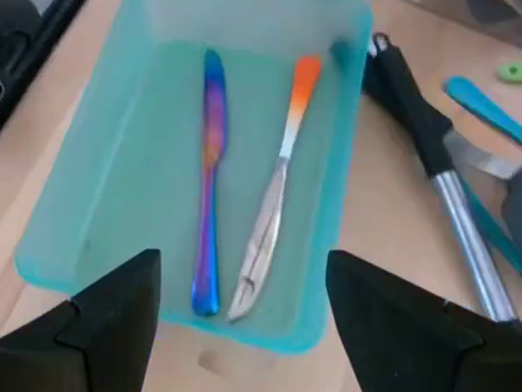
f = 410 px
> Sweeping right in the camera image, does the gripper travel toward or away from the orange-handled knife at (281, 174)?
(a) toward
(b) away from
(a)
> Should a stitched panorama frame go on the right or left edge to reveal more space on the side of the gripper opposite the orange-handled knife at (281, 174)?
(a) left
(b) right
(a)
